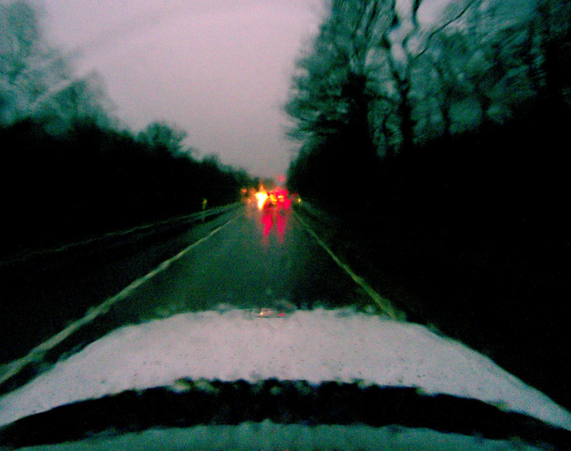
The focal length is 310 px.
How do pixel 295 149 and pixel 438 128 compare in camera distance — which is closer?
pixel 438 128

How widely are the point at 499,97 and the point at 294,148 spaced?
21998 mm

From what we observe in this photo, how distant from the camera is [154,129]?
37652 millimetres

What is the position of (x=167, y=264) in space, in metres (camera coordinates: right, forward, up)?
(-2.57, 6.75, -0.82)

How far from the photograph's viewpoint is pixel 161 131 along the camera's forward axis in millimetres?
37877

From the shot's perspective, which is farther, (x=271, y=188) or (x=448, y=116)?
(x=271, y=188)

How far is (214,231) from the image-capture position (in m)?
12.2

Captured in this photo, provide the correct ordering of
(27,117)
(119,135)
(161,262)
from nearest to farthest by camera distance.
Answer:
(161,262) < (27,117) < (119,135)

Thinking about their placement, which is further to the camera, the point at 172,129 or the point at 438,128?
the point at 172,129

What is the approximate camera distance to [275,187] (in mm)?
24696

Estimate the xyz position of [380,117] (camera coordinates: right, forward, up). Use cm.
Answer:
(627, 2050, 707)

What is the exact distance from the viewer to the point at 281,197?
24633mm

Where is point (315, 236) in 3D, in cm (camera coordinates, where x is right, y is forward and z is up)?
(98, 1102, -35)

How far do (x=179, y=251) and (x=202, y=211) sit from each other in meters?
22.8

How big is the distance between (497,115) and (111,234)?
15.8 meters

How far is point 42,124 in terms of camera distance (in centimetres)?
1703

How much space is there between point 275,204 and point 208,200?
853 centimetres

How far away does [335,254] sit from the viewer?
7.59 metres

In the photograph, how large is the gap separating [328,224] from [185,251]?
8.27 meters

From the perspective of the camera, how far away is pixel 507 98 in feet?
37.7

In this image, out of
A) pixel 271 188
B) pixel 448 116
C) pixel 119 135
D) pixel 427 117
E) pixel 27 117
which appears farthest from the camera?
pixel 119 135

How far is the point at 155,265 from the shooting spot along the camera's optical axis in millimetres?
6397

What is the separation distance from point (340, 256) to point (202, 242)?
14.7ft
